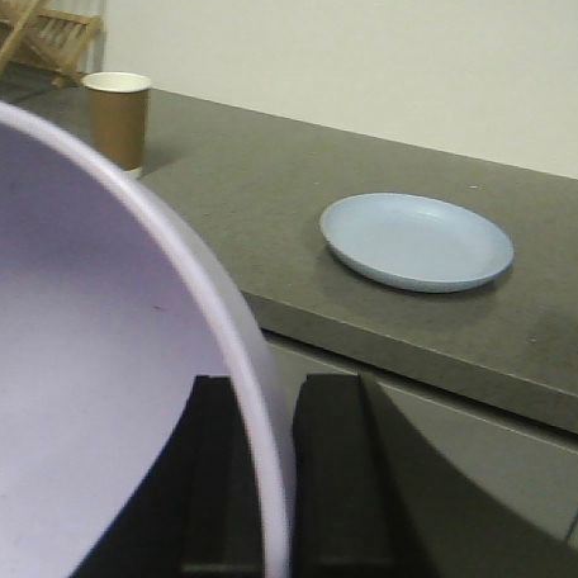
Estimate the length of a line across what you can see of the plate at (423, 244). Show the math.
Physical span ≈ 21.9 cm
Edges: (320, 227), (512, 259)
Apparent span = sqrt((512 - 320)^2 + (259 - 227)^2) = 195 px
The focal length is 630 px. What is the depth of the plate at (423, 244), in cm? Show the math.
Distance = focal length * physical span / apparent span = 630 * 21.9 / 195 = 70.8 cm
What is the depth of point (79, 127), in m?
1.056
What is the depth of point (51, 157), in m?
0.115
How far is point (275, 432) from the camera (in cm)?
8.8
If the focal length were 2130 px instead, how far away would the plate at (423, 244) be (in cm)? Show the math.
Distance = focal length * physical span / apparent span = 2130 * 21.9 / 195 = 239.2 cm
